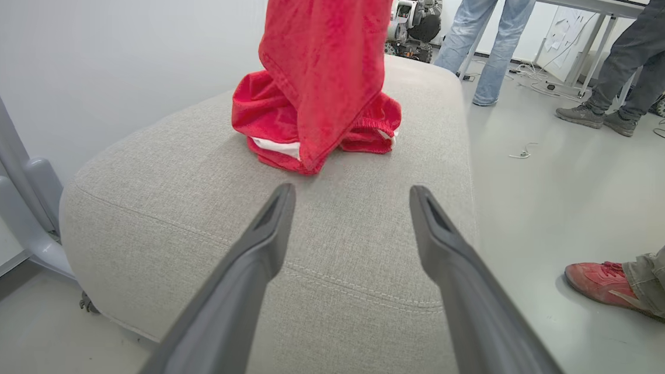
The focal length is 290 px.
Input: What's the length of the vector from point (x=503, y=57) to the grey seat seen at (x=328, y=243)?
A: 1.04 m B: 1.89 m
Output: B: 1.89 m
Input: Taking depth into account, what's the distance between point (x=101, y=91) and point (x=392, y=96)?
A: 0.63 m B: 1.14 m
Output: A: 0.63 m
Input: Farther one, the grey seat seen at (x=328, y=243) or point (x=514, y=244)?
A: point (x=514, y=244) B: the grey seat seen at (x=328, y=243)
Output: A: point (x=514, y=244)
Input: How far off is point (x=630, y=164) from whoever took this picture?
A: 2.09 m B: 3.27 m C: 0.86 m D: 1.34 m
Output: D: 1.34 m
Input: What's the additional depth of point (x=552, y=171) compared with point (x=101, y=91)?
A: 0.16 m B: 0.24 m C: 0.58 m D: 0.38 m
Output: C: 0.58 m
